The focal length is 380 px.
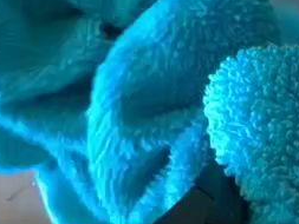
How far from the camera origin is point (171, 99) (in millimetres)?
108

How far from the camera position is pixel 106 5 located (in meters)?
0.131

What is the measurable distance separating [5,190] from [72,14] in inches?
6.36

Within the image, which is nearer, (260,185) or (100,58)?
(260,185)

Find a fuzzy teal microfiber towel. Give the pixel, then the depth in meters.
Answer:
[271,123], 0.078 meters

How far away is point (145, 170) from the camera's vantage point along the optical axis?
108 mm

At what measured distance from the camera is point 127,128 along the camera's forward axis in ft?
0.356

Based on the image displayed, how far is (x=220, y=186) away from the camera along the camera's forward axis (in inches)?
2.92

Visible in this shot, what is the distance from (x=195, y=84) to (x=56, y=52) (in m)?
0.050

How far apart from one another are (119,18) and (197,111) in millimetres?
45

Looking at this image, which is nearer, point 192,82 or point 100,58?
point 192,82

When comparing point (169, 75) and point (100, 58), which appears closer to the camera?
point (169, 75)

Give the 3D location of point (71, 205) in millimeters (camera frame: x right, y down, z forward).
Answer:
(-29, 36, 160)

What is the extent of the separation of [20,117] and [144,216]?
0.052 metres

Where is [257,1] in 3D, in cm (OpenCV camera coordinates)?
(3.0, -3.2, 10.5)

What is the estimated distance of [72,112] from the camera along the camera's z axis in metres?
0.130

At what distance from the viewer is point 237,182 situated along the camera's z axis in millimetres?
75

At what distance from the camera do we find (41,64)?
0.130 metres
